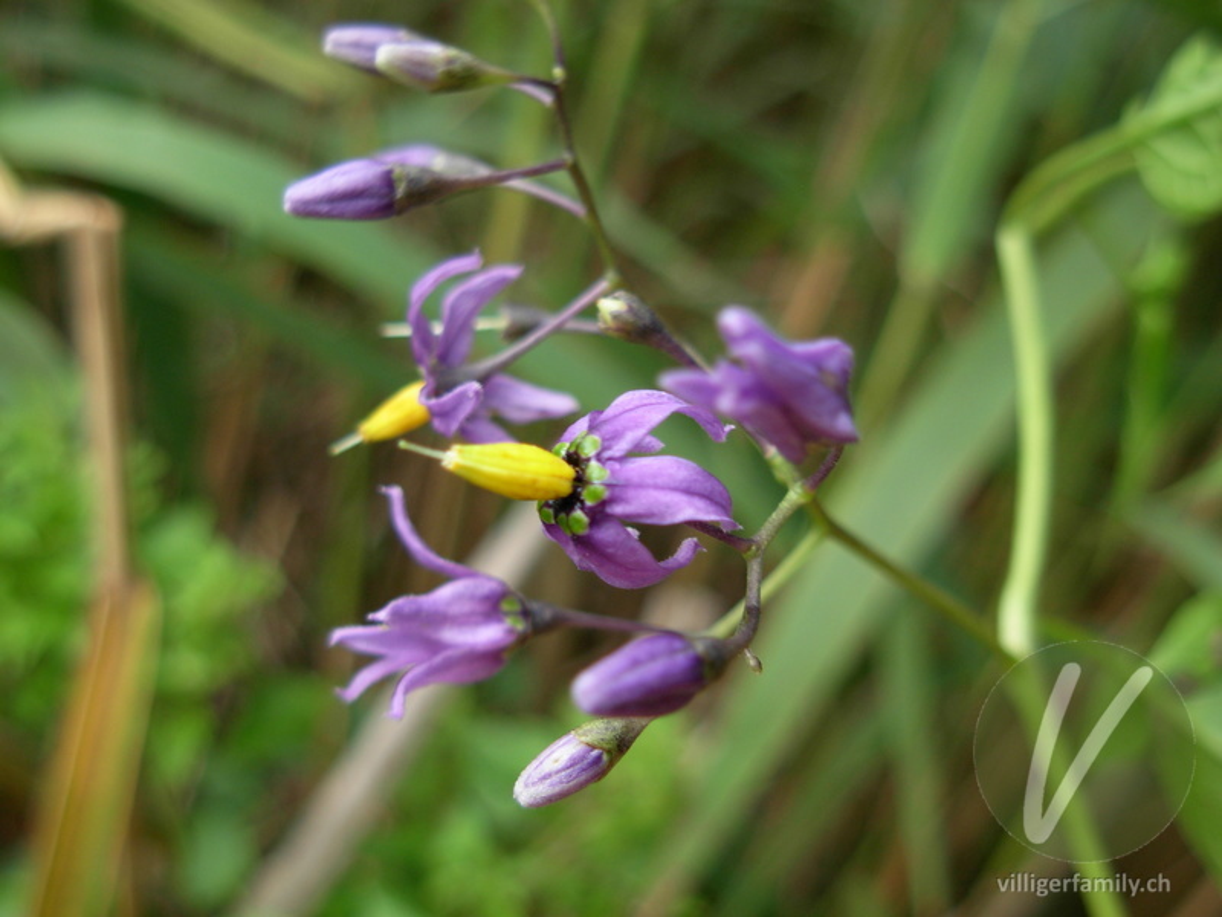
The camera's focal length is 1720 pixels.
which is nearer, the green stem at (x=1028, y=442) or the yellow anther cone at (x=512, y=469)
yellow anther cone

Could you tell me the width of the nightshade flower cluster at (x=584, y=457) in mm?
20

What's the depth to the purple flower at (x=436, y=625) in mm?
71

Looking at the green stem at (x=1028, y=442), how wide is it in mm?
2

